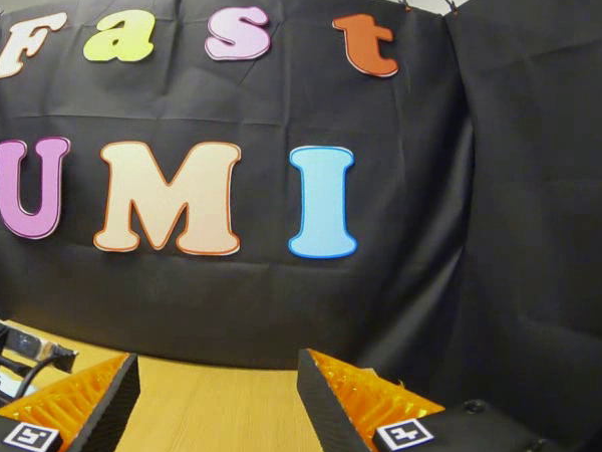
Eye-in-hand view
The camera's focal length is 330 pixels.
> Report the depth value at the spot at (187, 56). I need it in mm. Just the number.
760
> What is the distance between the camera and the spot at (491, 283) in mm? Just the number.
731
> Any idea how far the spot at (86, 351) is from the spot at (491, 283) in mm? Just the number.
1106
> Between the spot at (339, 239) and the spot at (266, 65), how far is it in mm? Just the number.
574
